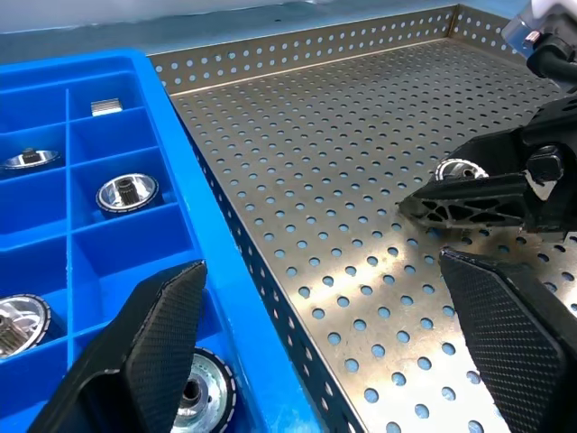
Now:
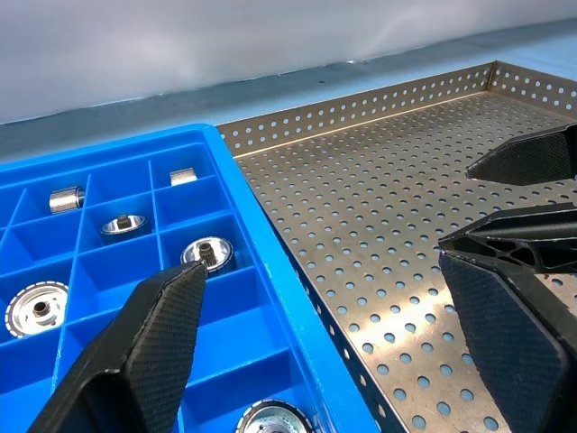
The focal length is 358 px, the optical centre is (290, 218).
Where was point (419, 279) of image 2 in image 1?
[364, 222]
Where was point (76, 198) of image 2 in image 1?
out of view
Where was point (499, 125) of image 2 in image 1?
[457, 72]
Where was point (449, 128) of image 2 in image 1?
[407, 73]
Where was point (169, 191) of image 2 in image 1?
[87, 123]
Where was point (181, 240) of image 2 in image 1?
[98, 176]
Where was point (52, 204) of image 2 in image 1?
out of view
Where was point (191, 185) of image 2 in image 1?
[114, 117]
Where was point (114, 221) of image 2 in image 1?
[20, 156]
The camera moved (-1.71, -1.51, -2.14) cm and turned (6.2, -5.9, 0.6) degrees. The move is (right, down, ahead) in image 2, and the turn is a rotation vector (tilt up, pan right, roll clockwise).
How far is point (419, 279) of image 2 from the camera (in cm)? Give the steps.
In image 1: (364, 222)
Lens distortion: small
Without the rotation = (364, 222) rotated by (-6.2, 5.9, -0.6) degrees = (404, 261)
Disparity in y = 261 − 279 = -18 px
Pixels from centre = 261 − 218 = 43 px
Depth = (focal length × move down − pixels from centre × move ahead) ÷ disparity = (358 × (-1.51) − 43 × (-2.14)) ÷ (-18) = (-540.58 − (-92.02)) ÷ (-18) = -448.56 ÷ (-18) = 24.9 cm
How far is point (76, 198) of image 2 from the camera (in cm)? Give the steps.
In image 1: out of view, so can't triangulate
Estimated depth ≈ 28.0 cm
